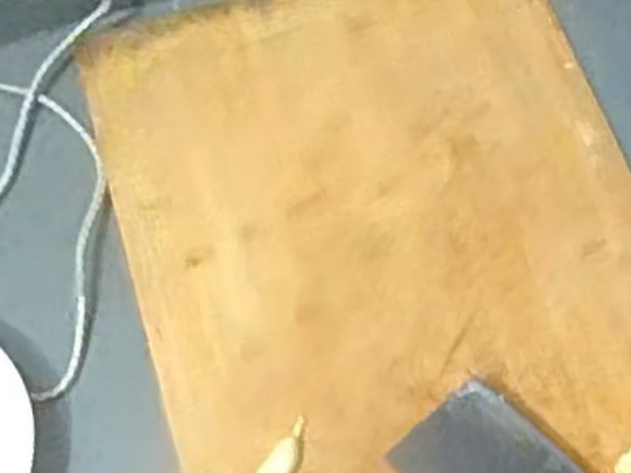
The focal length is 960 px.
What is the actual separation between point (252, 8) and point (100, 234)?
0.210m

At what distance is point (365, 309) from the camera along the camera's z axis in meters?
0.645

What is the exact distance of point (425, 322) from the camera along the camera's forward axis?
63.5 centimetres

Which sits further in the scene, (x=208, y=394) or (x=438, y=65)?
(x=438, y=65)

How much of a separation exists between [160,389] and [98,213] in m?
0.142

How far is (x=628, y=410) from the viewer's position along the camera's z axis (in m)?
0.597

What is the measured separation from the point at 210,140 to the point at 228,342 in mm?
153

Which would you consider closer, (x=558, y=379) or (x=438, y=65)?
(x=558, y=379)

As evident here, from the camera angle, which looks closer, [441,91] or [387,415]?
[387,415]

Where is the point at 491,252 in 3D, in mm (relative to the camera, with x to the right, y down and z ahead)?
(120, 11, 647)

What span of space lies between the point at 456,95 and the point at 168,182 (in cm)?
21.5

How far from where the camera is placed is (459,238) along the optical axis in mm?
654

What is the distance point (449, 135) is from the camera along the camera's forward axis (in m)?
0.690

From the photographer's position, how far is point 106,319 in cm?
66.6

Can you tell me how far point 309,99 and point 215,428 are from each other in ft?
0.822

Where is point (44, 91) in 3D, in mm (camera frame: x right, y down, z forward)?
(-196, -104, 746)

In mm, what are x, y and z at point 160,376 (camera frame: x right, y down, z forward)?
(-99, 91, 628)

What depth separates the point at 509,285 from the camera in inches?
25.06

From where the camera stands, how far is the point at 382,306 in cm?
64.4

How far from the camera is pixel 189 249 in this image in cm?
66.7

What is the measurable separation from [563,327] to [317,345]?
0.164 m
